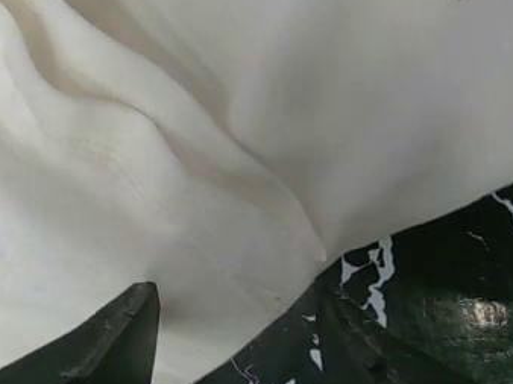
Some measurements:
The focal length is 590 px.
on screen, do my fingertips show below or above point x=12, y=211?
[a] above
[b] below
b
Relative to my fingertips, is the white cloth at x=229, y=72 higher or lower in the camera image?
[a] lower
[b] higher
b
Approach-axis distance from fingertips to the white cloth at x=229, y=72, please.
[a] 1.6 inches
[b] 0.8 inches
a
